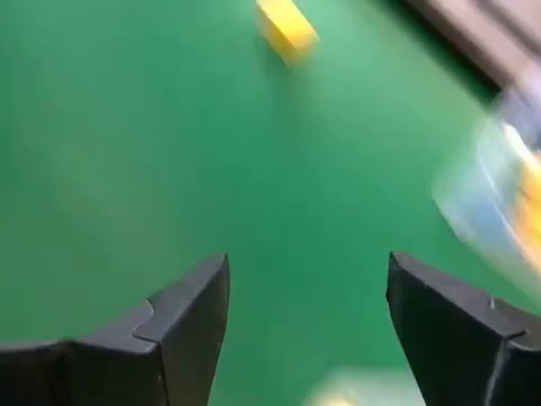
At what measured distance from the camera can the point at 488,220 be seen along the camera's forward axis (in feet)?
1.015

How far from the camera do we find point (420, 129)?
34.7 cm

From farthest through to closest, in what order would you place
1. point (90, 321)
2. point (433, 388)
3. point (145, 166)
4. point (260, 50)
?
point (260, 50)
point (145, 166)
point (90, 321)
point (433, 388)

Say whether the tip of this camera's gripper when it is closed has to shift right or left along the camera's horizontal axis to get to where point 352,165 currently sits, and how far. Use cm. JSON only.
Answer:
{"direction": "right", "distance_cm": 6.1}

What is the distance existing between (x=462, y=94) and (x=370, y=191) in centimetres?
15.0

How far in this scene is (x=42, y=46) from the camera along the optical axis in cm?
31.6

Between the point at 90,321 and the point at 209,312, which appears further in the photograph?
the point at 90,321

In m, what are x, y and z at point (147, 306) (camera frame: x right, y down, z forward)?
(-0.024, 0.020, 0.072)

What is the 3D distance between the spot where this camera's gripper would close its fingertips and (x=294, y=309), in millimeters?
193

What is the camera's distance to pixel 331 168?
0.324 metres

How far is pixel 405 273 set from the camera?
8.8 cm

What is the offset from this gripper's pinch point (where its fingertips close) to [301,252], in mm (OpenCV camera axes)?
(13, 22, 193)

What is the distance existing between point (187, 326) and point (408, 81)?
35.6cm

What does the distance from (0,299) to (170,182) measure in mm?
148

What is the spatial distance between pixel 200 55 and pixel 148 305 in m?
0.308

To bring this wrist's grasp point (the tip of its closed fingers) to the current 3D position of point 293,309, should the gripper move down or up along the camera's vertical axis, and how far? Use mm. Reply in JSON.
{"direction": "down", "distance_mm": 66}

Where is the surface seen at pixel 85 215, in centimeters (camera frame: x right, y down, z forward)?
(-14.5, 1.0, 28.7)

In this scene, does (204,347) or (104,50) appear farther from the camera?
(104,50)

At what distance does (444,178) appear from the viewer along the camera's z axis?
33.5 centimetres

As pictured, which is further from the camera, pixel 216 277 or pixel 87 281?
pixel 87 281

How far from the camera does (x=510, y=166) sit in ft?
1.087

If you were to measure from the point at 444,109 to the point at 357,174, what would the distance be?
0.118m

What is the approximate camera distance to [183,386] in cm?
6.9

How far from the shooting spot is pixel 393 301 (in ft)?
0.317

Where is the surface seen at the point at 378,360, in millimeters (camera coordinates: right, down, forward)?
(86, 125, 287)

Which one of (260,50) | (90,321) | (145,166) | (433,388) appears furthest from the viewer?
(260,50)

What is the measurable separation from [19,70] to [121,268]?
0.191 metres
